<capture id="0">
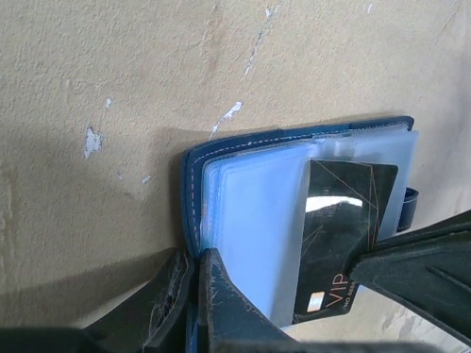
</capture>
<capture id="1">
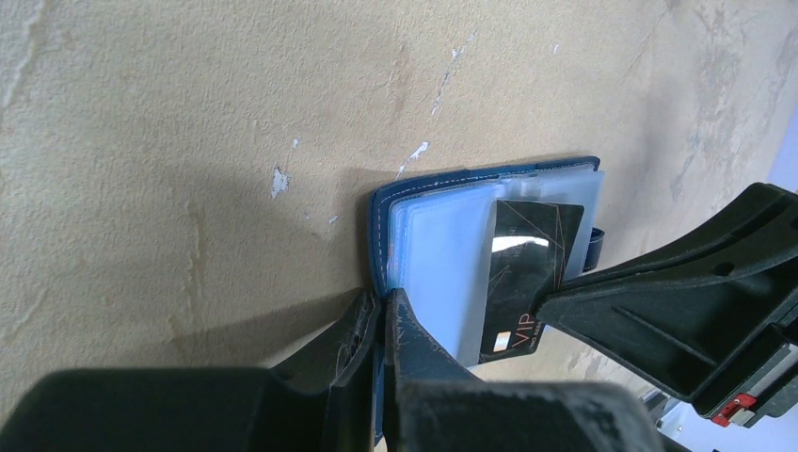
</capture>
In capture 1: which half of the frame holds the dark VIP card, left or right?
Right
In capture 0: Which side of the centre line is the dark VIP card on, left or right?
Right
